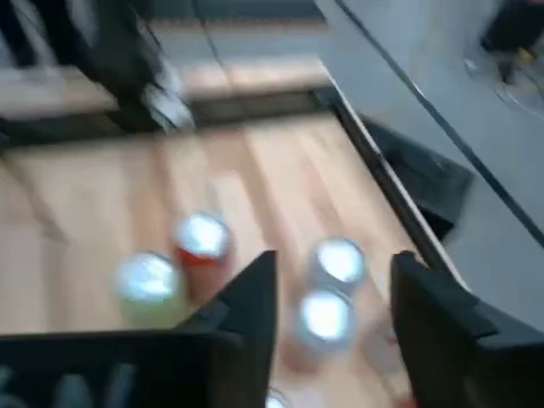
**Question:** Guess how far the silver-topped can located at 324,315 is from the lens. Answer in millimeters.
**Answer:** ~350 millimeters

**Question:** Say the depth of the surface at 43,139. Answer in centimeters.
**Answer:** ~56 centimeters

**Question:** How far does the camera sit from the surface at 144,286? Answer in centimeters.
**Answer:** ~35 centimeters

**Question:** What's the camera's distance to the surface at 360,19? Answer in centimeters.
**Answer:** ~275 centimeters

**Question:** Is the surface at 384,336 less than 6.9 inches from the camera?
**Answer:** no

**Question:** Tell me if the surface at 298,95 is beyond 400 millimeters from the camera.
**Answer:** yes

